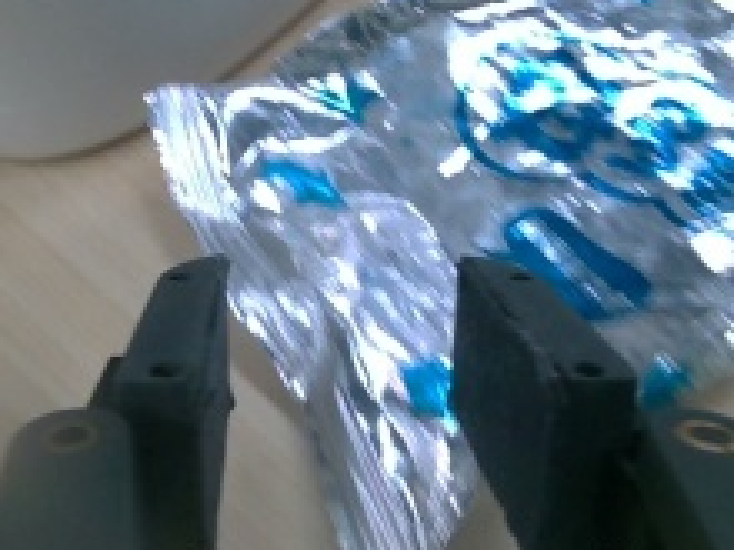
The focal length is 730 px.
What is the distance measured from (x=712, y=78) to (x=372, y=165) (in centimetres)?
6.7

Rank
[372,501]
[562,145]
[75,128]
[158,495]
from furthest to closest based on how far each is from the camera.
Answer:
[75,128]
[562,145]
[372,501]
[158,495]

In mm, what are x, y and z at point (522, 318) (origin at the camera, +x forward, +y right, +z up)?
(85, 17, -5)

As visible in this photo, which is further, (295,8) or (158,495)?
(295,8)

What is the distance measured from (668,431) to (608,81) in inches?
3.76

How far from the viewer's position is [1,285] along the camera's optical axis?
0.157m

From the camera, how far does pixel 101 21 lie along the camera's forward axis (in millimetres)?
148

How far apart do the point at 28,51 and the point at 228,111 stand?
0.044 m

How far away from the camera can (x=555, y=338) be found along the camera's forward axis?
81 mm

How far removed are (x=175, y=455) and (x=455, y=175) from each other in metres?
0.091

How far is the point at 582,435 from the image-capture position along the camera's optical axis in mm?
75

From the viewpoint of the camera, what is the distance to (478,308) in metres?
0.092

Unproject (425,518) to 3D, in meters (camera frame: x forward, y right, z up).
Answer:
(0.105, 0.008, -0.035)

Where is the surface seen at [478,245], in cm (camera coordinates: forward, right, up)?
(13.4, 2.0, 0.5)

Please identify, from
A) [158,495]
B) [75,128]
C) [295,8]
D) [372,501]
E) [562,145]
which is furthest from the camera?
[295,8]

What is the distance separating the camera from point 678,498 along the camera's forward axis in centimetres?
6.5

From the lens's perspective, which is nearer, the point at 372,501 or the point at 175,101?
the point at 372,501

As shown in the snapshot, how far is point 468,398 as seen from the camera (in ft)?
0.313

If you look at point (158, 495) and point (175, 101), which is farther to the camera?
point (175, 101)

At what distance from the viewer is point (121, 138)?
0.178 metres

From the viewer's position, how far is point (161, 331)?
0.267 ft

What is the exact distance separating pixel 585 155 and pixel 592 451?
0.078 metres

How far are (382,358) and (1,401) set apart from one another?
0.082m
